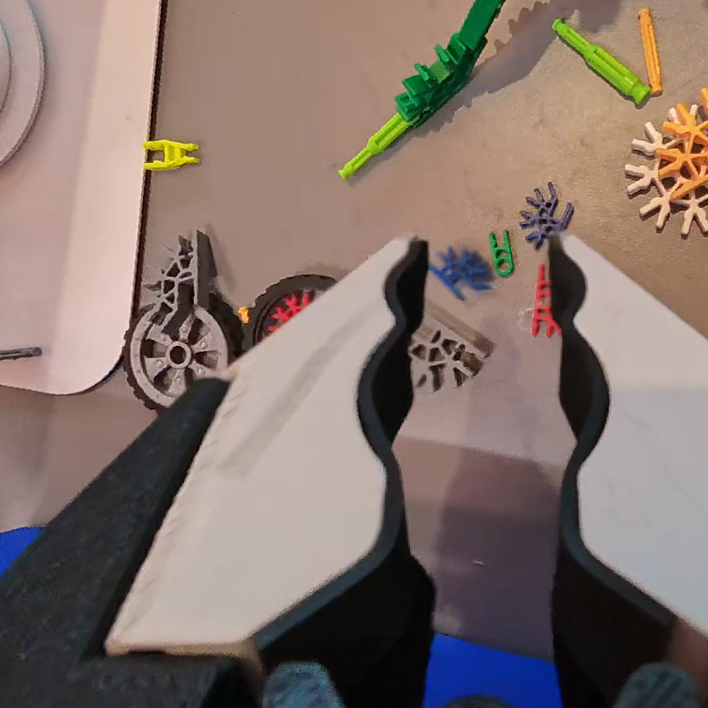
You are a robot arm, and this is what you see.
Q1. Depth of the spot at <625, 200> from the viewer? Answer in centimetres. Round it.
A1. 20 cm

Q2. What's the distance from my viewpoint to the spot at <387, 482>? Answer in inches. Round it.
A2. 3 in

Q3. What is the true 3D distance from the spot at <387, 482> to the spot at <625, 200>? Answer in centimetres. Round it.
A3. 16 cm

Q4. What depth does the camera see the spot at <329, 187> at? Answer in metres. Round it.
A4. 0.24 m

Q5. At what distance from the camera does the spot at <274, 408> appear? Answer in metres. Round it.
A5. 0.09 m

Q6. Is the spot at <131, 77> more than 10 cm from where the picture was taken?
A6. yes

